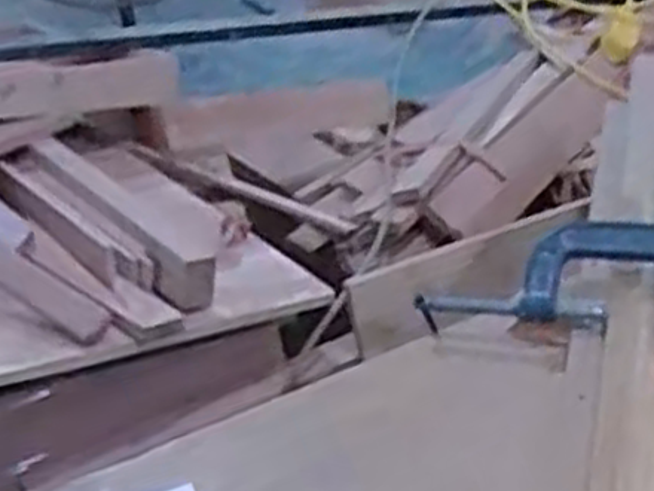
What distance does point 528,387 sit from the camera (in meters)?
0.81

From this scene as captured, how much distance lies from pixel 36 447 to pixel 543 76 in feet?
3.65

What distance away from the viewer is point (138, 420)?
4.068ft

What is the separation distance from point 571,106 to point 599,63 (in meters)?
0.27

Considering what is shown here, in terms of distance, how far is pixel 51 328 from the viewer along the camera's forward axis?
1.13 metres

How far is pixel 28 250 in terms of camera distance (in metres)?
1.25

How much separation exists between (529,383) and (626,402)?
7.8cm

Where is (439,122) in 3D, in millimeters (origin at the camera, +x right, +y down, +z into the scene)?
(202, -218, 1905)

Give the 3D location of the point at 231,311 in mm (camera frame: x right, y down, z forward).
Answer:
(-109, 78, 1245)

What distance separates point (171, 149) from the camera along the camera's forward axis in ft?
5.61

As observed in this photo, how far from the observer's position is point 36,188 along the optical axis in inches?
57.26

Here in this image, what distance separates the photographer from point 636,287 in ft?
2.95

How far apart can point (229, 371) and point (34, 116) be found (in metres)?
0.47

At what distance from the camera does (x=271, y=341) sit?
1303 mm

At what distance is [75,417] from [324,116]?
70.8 centimetres

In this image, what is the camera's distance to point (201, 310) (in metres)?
1.18

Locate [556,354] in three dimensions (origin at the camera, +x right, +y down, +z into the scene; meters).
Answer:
(0.199, 0.094, 0.900)

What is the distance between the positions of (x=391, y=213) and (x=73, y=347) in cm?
53.4
